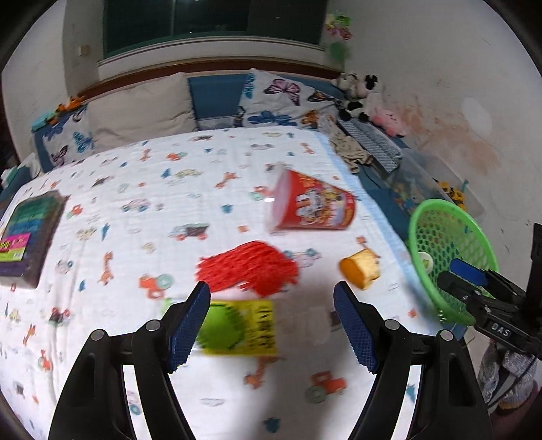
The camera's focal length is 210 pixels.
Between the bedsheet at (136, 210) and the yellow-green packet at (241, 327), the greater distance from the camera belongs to the bedsheet.
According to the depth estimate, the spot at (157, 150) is 40.1 cm from the camera.
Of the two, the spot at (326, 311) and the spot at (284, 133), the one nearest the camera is the spot at (326, 311).
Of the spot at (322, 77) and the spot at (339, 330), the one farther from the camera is the spot at (322, 77).
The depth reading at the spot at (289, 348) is 19.1 cm.
